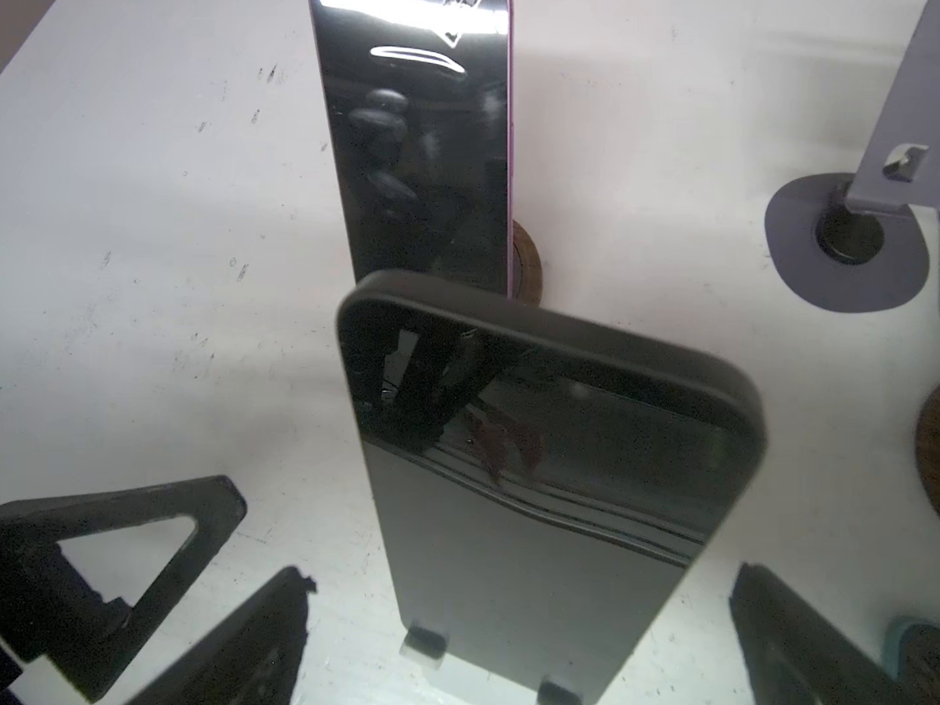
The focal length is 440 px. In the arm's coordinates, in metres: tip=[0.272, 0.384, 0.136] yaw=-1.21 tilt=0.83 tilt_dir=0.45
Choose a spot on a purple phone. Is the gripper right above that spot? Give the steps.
Purple phone: at (422, 143)
Spot straight below the gripper: (530, 582)
Gap right in the image ≈ -0.042 m
Gap up in the image ≈ 0.139 m
Image right, in the arm's axes = (cos(yaw), sin(yaw)) = (cos(-1.21), sin(-1.21)) = (0.353, -0.936)
Image up, in the arm's axes = (-sin(yaw), cos(yaw)) = (0.936, 0.353)
Move = gap right * image right + gap up * image up = -0.042 * (0.353, -0.936) + 0.139 * (0.936, 0.353) = (0.115, 0.088) m
New position = tip + move = (0.272, 0.384) + (0.115, 0.088) = (0.387, 0.472) m
Length of the move = sqrt(0.115^2 + 0.088^2) = 0.145 m
Lined up (within 0.02 m)? 0.145 >= 0.02, so no
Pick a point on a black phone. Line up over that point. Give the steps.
Black phone: at (545, 494)
Spot straight below the gripper: (530, 582)
Gap right in the image ≈ 0.006 m
Gap up in the image ≈ 0.018 m
Image right, in the arm's axes = (cos(yaw), sin(yaw)) = (cos(-1.21), sin(-1.21)) = (0.353, -0.936)
Image up, in the arm's axes = (-sin(yaw), cos(yaw)) = (0.936, 0.353)
Move = gap right * image right + gap up * image up = 0.006 * (0.353, -0.936) + 0.018 * (0.936, 0.353) = (0.019, 0.001) m
New position = tip + move = (0.272, 0.384) + (0.019, 0.001) = (0.291, 0.385) m
Length of the move = sqrt(0.019^2 + 0.001^2) = 0.019 m
Already lined up (within 0.02 m)? 0.019 < 0.02, so yes
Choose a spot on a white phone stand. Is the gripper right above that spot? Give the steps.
White phone stand: at (422, 651)
Spot straight below the gripper: (530, 582)
Gap right in the image ≈ -0.044 m
Gap up in the image ≈ -0.028 m
Image right, in the arm's axes = (cos(yaw), sin(yaw)) = (cos(-1.21), sin(-1.21)) = (0.353, -0.936)
Image up, in the arm's axes = (-sin(yaw), cos(yaw)) = (0.936, 0.353)
Move = gap right * image right + gap up * image up = -0.044 * (0.353, -0.936) + (-0.028) * (0.936, 0.353) = (-0.042, 0.031) m
New position = tip + move = (0.272, 0.384) + (-0.042, 0.031) = (0.230, 0.415) m
Length of the move = sqrt((-0.042)^2 + 0.031^2) = 0.052 m
Lined up (within 0.02 m)? 0.052 >= 0.02, so no
